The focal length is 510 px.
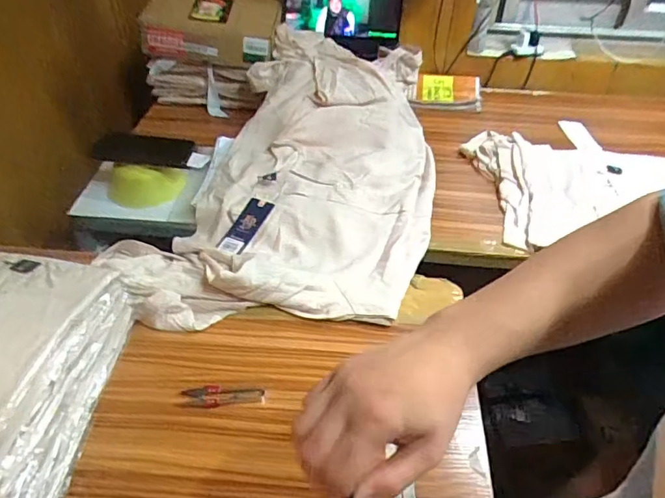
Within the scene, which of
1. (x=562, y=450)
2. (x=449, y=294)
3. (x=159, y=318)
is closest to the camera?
(x=159, y=318)

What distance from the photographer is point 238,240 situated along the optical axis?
76.8cm

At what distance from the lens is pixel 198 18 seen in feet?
3.329

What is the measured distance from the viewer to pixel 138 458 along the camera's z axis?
21.63 inches

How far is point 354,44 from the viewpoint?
3.503 feet

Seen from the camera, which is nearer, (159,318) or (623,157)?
(159,318)

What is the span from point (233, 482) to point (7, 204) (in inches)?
34.56

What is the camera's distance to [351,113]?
3.088ft

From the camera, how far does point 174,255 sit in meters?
0.752

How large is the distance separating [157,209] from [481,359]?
641 mm

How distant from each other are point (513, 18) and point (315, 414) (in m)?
1.147

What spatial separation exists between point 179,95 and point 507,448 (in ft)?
4.099

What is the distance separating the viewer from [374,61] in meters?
1.006

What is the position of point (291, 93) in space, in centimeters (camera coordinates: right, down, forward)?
(-7.6, -28.6, 93.6)

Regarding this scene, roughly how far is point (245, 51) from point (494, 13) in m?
0.589

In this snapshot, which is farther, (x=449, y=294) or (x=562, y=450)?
(x=562, y=450)

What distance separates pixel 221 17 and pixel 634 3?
0.923 meters

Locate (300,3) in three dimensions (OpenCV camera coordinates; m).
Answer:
(-0.069, -0.529, 1.092)

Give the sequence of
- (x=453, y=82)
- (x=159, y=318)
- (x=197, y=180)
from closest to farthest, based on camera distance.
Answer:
1. (x=159, y=318)
2. (x=197, y=180)
3. (x=453, y=82)

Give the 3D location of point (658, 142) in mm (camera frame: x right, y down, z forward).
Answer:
(708, -233, 1104)

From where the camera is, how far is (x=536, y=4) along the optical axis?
117.4 centimetres

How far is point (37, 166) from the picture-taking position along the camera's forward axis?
1082 mm

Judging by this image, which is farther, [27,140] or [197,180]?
[27,140]
